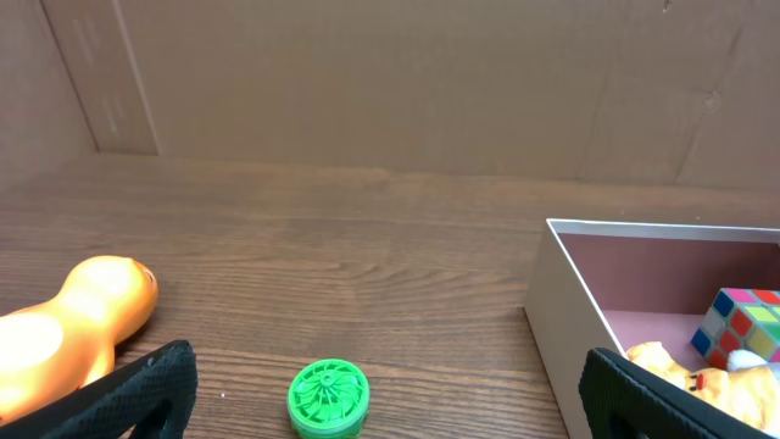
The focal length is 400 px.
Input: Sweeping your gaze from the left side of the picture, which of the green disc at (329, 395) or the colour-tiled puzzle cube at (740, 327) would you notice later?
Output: The colour-tiled puzzle cube.
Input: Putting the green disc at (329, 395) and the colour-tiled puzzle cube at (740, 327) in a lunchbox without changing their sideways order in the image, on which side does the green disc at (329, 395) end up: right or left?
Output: Left.
